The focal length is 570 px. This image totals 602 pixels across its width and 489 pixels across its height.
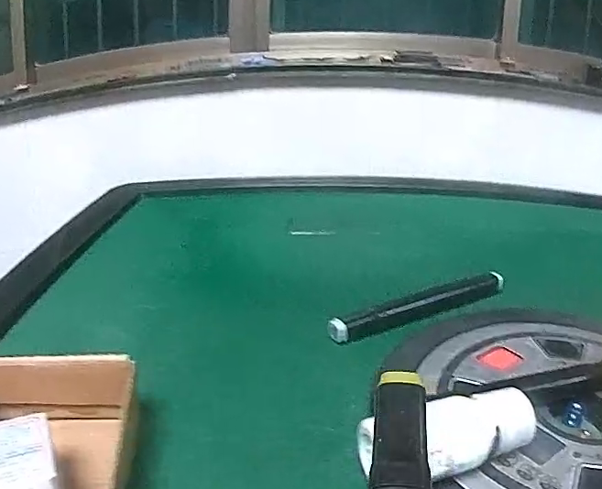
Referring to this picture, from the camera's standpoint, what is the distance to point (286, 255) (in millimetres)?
461

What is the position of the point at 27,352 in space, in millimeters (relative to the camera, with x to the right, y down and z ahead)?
(-185, 60, 343)

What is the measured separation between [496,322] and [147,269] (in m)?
0.275

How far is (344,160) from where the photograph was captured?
126.3 centimetres

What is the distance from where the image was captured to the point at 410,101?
1203 mm

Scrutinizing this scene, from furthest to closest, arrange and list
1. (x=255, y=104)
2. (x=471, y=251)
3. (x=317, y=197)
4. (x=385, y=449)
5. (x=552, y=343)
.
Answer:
(x=255, y=104) > (x=317, y=197) > (x=471, y=251) > (x=552, y=343) > (x=385, y=449)

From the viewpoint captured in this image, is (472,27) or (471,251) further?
(472,27)

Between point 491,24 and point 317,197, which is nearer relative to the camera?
point 317,197

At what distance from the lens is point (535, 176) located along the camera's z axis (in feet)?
4.008

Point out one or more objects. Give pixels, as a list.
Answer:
- yellow-green cap (401, 378)
- open brown cardboard box (113, 424)

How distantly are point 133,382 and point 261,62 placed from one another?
42.38 inches

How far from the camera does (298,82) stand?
1.213 m

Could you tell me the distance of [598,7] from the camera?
3.923 feet

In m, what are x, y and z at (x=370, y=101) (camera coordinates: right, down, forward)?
(0.142, -0.322, 1.212)

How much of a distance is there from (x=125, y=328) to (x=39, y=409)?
106 mm

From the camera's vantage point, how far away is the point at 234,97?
123.3 cm

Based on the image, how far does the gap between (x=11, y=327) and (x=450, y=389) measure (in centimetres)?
31.2

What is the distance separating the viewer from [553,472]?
8.72 inches
